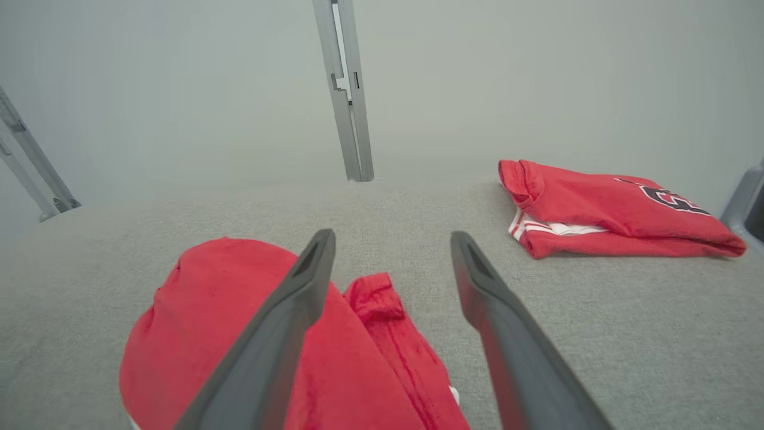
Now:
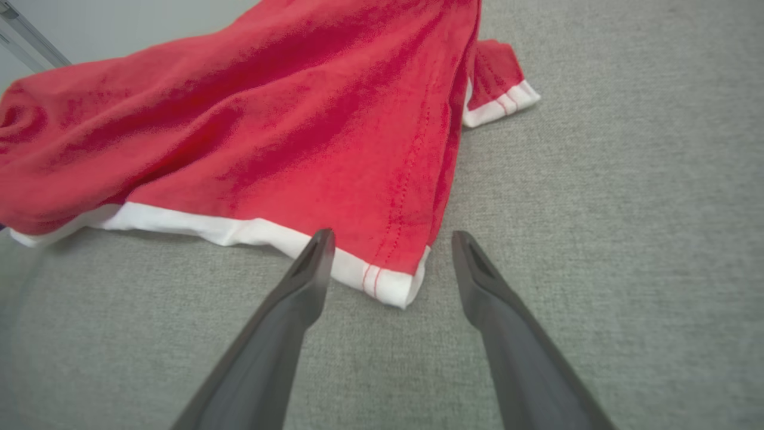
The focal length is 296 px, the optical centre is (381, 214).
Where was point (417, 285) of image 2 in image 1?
out of view
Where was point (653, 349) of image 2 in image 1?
out of view
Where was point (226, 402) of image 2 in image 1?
on the gripper
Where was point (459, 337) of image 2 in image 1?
out of view
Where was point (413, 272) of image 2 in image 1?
out of view
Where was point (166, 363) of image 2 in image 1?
out of view
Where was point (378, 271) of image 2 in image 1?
out of view
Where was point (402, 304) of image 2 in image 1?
out of view
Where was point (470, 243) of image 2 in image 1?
on the gripper
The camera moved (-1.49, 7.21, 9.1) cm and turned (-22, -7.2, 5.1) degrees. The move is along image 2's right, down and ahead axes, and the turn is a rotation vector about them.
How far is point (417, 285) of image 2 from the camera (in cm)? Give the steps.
Match in image 1: out of view, so can't triangulate
Estimated depth ≈ 10.5 cm
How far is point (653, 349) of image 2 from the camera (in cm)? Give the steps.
Match in image 1: out of view, so can't triangulate
Estimated depth ≈ 8.3 cm
